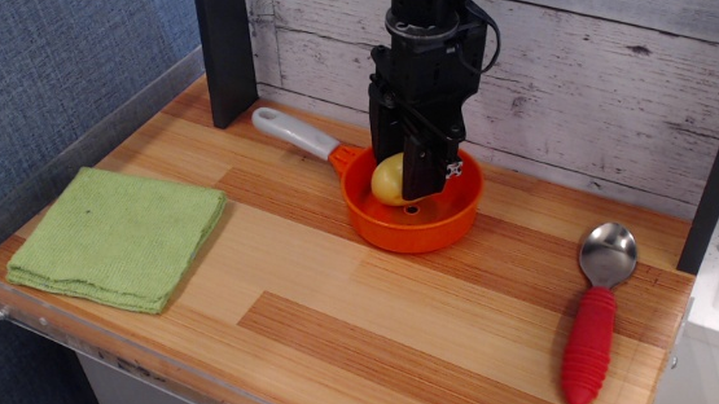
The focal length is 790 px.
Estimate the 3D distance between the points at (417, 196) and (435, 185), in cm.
1.6
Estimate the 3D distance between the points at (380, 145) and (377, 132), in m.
0.011
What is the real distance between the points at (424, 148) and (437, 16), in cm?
7.3
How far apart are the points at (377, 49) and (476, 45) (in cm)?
7.4
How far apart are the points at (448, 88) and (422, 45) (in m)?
0.037
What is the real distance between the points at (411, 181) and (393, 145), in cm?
5.0
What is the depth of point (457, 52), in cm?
43.6
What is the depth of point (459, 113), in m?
0.442
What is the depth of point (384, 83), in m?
0.486
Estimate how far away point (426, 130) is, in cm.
44.9
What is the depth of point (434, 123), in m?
0.435
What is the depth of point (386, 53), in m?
0.485
